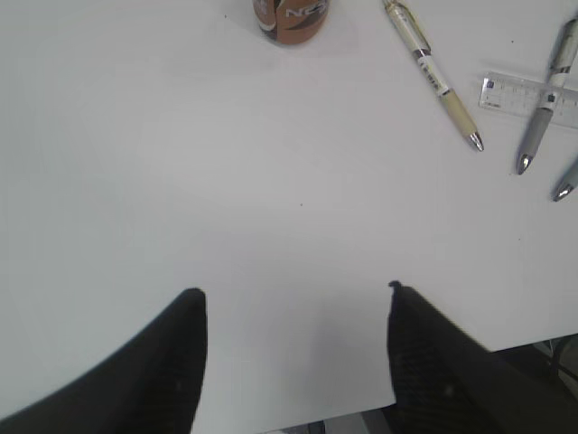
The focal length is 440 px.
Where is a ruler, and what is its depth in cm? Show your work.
Location: (507, 94)
Edges: (528, 116), (535, 81)
Size in the image = √((535 - 528)² + (116 - 81)²) = 36 px
True size ≈ 2.8 cm
Distance = focal length × true size / size in the image = 440 × 2.8 / 36 = 34.2 cm
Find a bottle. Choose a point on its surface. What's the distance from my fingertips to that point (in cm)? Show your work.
Where the fingertips would meet: pixel (298, 319), depth ≈ 12.0 cm
Bottle: pixel (290, 22), depth ≈ 31.2 cm
Forward = object depth - fingertip depth = 31.2 - 12.0 = 19.2 cm
Right of the fingertips ≈ -0.2 cm
Down from the fingertips ≈ -15.8 cm
Total distance = √(forward² + right² + down²) = √(19.2² + (-0.2)² + (-15.8)²) = 24.9 cm
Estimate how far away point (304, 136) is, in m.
0.358
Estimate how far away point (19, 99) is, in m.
0.351
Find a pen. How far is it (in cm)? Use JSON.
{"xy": [402, 18], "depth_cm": 35.4}
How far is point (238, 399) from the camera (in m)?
0.353
